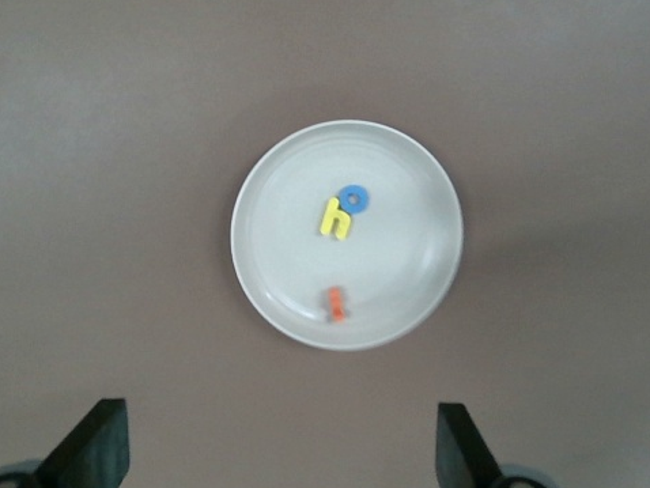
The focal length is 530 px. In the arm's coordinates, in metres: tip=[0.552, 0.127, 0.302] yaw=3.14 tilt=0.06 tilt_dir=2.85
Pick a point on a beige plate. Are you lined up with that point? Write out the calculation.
Beige plate: at (407, 212)
Going straight down, the gripper lands at: (285, 244)
Gap right in the image ≈ 0.109 m
Gap up in the image ≈ 0.025 m
Image right, in the arm's axes = (cos(yaw), sin(yaw)) = (cos(3.14), sin(3.14)) = (-1.000, 0.002)
Image up, in the arm's axes = (-sin(yaw), cos(yaw)) = (-0.002, -1.000)
Move = gap right × image right + gap up × image up = 0.109 × (-1.000, 0.002) + 0.025 × (-0.002, -1.000) = (-0.109, -0.025) m
New position = tip + move = (0.552, 0.127) + (-0.109, -0.025) = (0.443, 0.102) m
Length of the move = √((-0.109)² + (-0.025)²) = 0.112 m
Lined up (within 0.02 m)? 0.112 ≥ 0.02, so no
